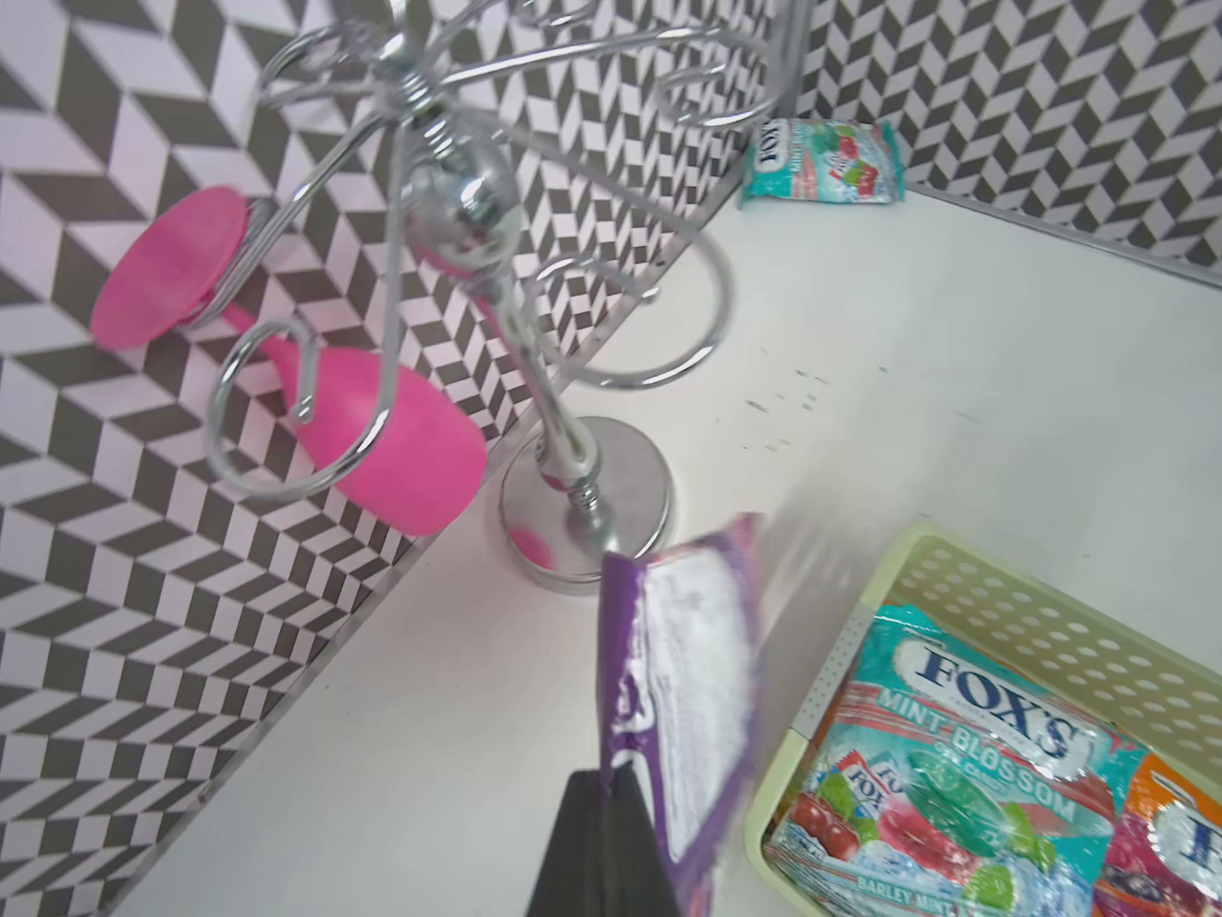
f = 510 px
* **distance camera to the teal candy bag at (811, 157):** 532 millimetres
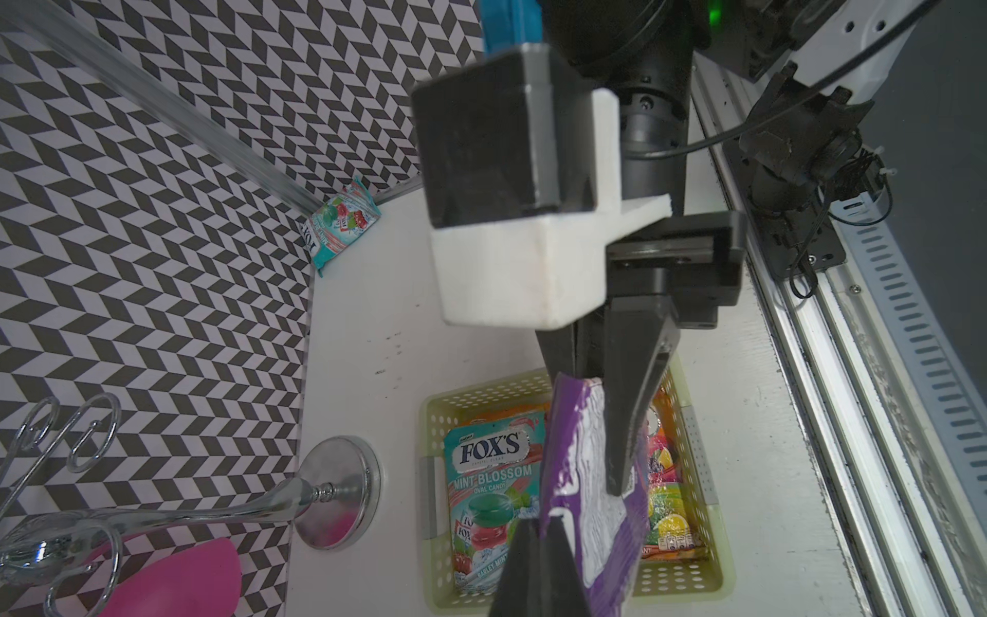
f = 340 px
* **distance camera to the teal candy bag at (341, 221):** 604 millimetres
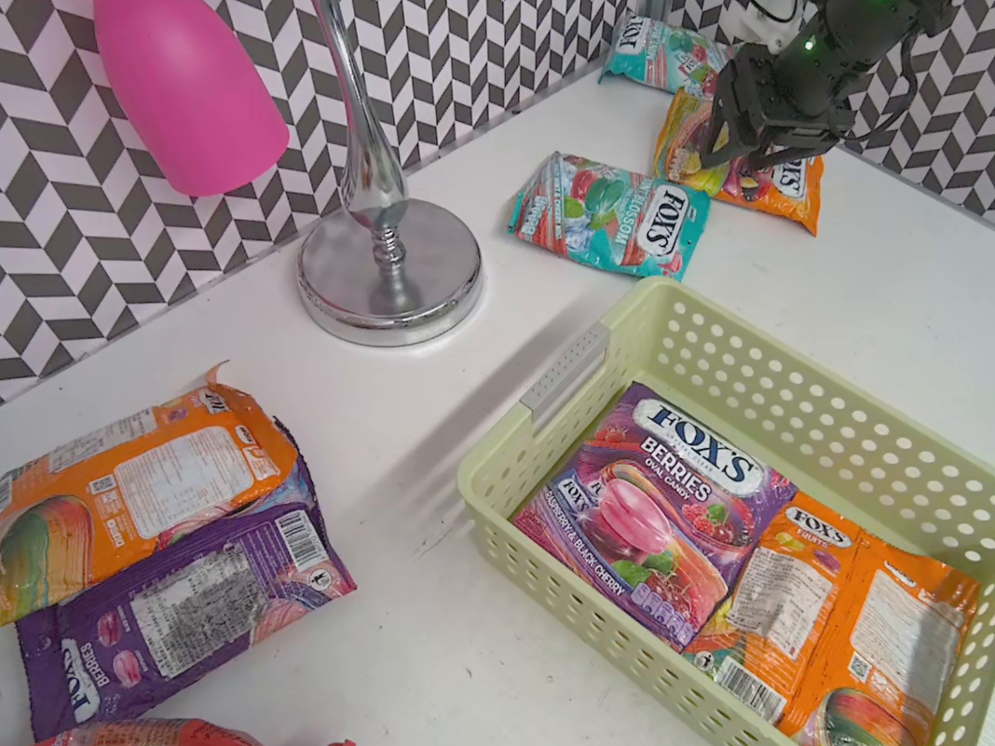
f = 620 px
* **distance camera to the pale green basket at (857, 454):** 399 millimetres
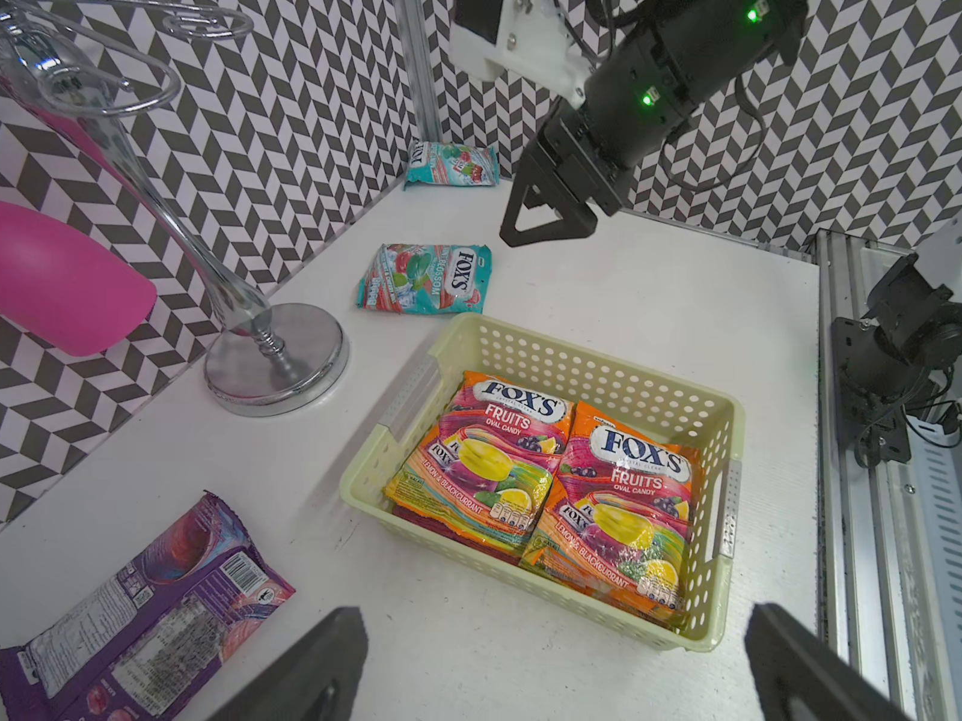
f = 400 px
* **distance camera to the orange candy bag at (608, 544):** 307 millimetres
